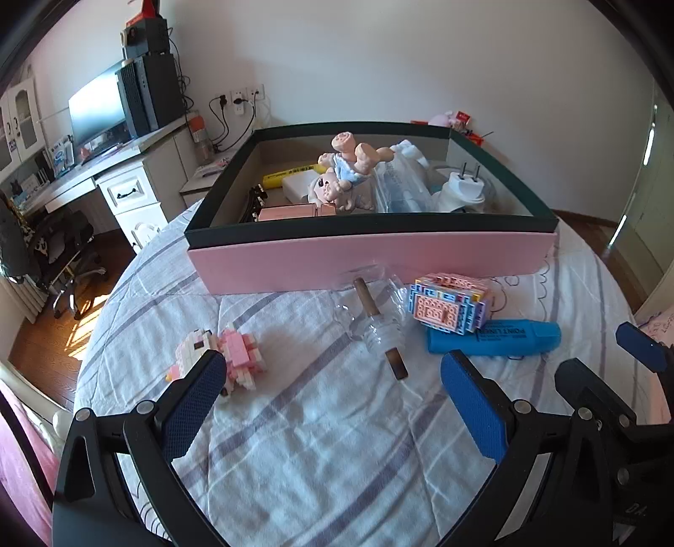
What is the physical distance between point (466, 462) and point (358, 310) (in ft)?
0.385

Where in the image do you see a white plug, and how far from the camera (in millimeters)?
(464, 187), 177 millimeters

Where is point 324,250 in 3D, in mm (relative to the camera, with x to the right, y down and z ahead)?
(-4, -16, 158)

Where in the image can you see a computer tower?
[148,97]

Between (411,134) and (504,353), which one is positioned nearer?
(504,353)

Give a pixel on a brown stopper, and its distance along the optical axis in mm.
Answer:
(397, 364), 129 mm

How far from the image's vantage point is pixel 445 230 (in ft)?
0.494

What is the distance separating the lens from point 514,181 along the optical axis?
19.4 cm

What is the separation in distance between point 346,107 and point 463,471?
1.361 metres

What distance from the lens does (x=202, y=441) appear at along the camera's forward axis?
108 mm

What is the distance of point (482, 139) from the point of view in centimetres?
97.9

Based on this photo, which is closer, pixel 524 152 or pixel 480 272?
pixel 480 272

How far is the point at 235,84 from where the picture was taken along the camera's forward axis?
3.095ft

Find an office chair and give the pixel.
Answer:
(63, 253)

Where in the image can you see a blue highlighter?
(497, 337)

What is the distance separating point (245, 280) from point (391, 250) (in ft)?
0.328

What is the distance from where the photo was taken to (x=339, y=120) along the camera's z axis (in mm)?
1130

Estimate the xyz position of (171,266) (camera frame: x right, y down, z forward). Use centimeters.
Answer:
(-14.5, -0.9, 20.3)

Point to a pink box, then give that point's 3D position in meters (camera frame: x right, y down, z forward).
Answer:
(371, 261), at (0.026, -0.010, 0.165)

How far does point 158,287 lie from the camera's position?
0.611 ft

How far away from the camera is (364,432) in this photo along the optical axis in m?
0.115

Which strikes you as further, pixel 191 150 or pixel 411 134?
pixel 191 150

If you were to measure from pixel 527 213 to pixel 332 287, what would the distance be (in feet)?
0.618
